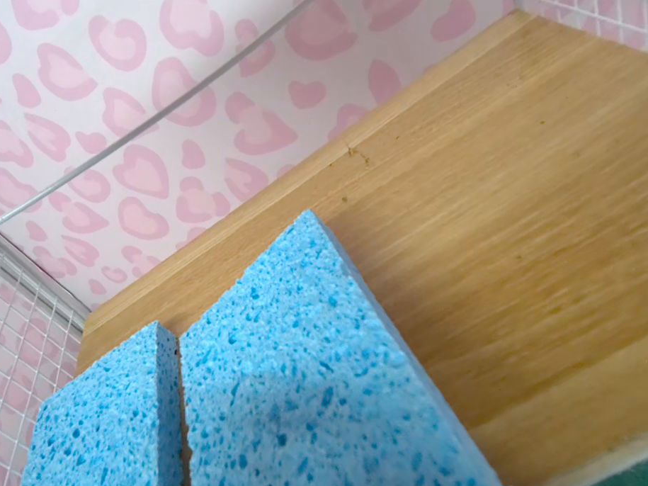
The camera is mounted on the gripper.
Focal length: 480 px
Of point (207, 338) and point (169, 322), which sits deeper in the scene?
Point (169, 322).

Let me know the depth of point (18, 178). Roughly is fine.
~59 cm.

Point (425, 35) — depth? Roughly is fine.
~45 cm.

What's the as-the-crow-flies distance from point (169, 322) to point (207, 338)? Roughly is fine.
~6 cm.

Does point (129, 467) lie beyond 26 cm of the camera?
No.

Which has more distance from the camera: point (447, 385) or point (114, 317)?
Point (114, 317).

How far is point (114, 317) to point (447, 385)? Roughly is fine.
~20 cm.

